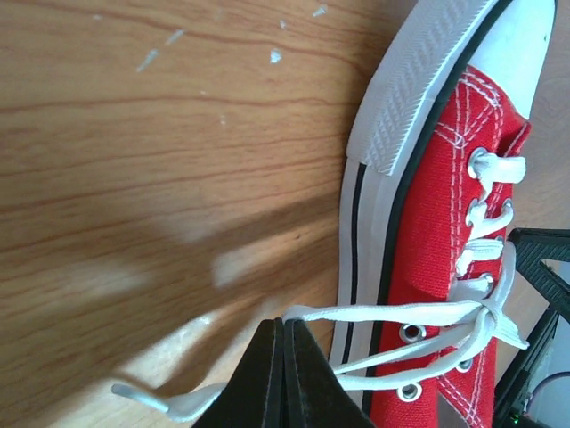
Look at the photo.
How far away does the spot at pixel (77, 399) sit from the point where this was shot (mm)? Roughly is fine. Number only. 83
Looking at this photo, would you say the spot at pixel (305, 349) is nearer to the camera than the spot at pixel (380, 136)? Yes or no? Yes.
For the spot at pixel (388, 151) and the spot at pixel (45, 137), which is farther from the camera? spot at pixel (388, 151)
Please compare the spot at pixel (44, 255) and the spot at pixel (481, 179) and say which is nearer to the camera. spot at pixel (44, 255)
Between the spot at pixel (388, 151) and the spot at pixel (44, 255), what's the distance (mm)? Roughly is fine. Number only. 98
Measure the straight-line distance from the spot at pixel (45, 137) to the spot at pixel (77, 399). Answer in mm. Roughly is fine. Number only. 61
